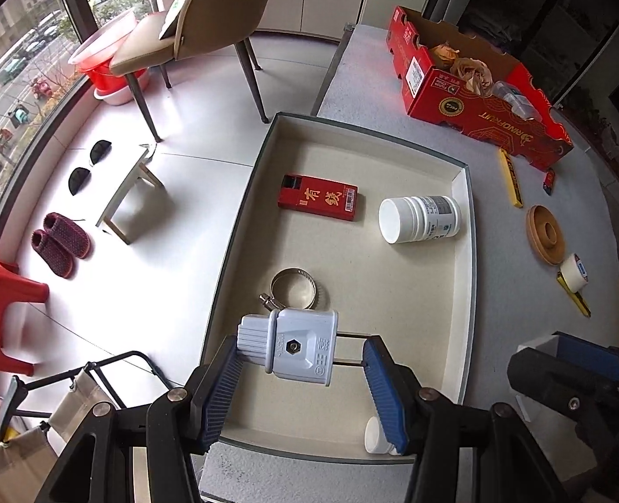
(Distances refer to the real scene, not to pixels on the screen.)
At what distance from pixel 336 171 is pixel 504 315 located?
23.8 centimetres

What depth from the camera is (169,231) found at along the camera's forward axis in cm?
78.1

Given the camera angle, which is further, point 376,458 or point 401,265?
point 401,265

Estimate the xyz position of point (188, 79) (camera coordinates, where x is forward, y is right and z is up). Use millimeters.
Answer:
(1041, -583, 864)

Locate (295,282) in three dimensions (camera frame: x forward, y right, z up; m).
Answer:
(0.219, -0.011, -0.025)

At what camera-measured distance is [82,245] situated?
2.282 feet

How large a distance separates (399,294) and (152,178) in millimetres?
874

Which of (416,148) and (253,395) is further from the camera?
(416,148)

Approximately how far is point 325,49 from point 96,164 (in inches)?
49.62

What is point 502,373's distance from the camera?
0.701ft

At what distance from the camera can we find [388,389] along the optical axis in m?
0.08

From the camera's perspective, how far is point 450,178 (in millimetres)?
270

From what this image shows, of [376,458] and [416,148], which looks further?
[416,148]

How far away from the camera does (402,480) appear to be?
171 millimetres

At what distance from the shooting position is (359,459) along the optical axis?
0.502ft

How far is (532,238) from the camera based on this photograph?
0.26m

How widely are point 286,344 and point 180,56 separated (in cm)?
84.3

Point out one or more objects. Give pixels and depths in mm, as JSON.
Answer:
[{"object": "pale blue plug", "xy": [293, 348], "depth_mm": 105}, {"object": "tray", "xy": [465, 255], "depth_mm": 228}, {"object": "hose clamp", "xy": [293, 288], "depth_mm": 217}]
